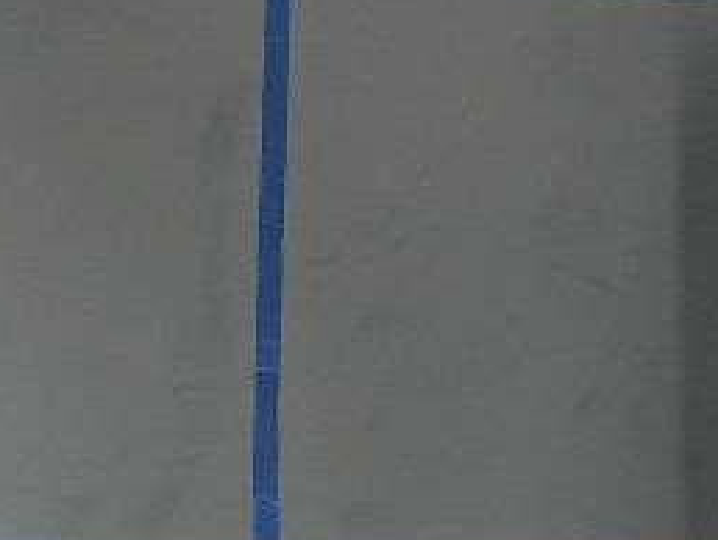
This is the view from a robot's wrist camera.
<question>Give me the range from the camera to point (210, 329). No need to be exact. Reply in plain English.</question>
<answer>51 cm.</answer>
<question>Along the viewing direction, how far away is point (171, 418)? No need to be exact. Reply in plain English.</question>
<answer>It's about 50 cm away.</answer>
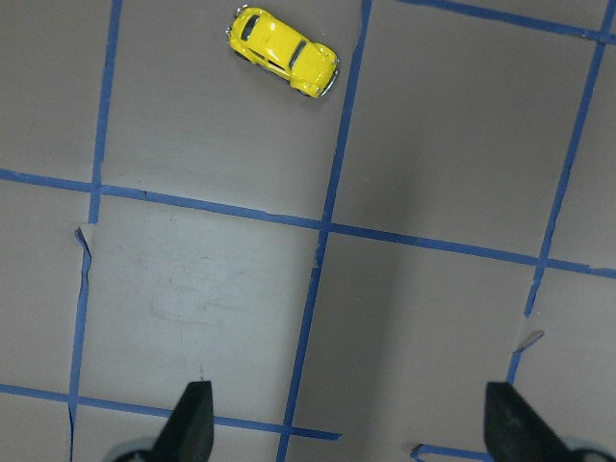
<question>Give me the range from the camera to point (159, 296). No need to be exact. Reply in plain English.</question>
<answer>48 cm.</answer>
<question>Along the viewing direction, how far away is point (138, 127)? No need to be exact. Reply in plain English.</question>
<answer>It's about 45 cm away.</answer>
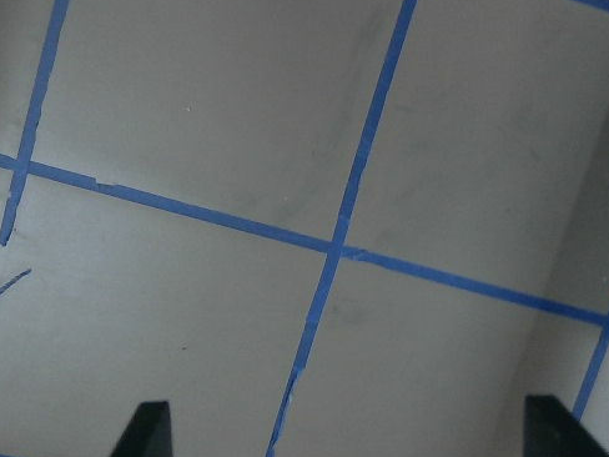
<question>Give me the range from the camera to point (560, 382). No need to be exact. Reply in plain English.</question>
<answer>49 cm.</answer>
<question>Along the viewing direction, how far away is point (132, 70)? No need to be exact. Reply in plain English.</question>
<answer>It's about 42 cm away.</answer>
